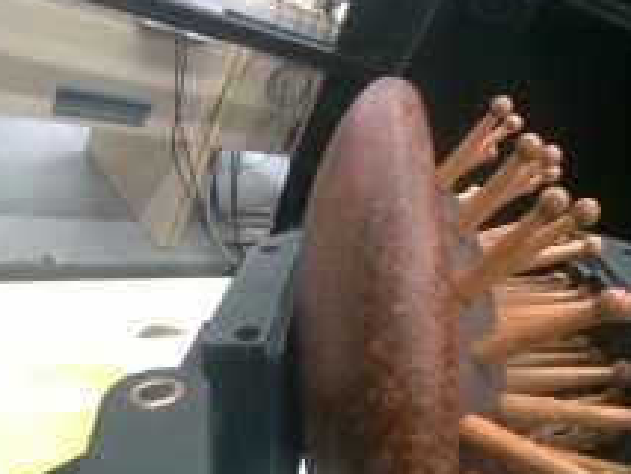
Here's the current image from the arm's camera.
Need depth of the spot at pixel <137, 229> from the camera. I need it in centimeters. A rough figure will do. 185 centimeters
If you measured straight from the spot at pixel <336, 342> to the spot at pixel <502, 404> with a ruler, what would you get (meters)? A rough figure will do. 0.03 meters
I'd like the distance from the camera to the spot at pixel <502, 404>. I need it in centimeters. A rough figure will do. 9 centimeters
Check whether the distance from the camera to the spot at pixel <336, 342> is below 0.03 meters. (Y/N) N
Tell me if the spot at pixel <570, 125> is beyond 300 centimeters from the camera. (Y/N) N
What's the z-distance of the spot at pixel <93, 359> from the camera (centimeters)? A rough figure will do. 43 centimeters
